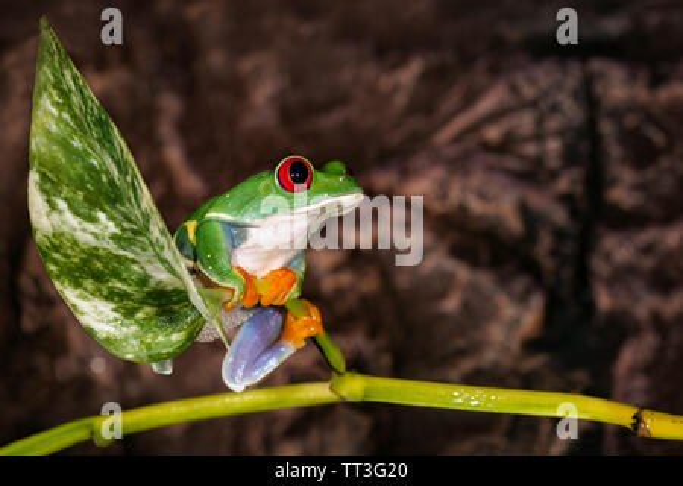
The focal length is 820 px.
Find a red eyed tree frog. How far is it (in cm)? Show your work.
Position in the image: (264, 257)
Edges: (231, 388), (292, 157)
Size in the image = sqrt((292 - 231)^2 + (388 - 157)^2) = 239 px
Actual size ≈ 5.9 cm
Distance from the camera = focal length * actual size / size in the image = 820 * 5.9 / 239 = 20.2 cm
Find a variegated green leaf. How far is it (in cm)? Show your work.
Position in the image: (102, 224)
Edges: (41, 20), (157, 360)
Size in the image = sqrt((157 - 41)^2 + (360 - 20)^2) = 359 px
Actual size ≈ 7.7 cm
Distance from the camera = focal length * actual size / size in the image = 820 * 7.7 / 359 = 17.6 cm
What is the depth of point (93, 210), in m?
0.17
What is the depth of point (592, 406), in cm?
21.1
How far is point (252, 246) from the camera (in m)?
0.20
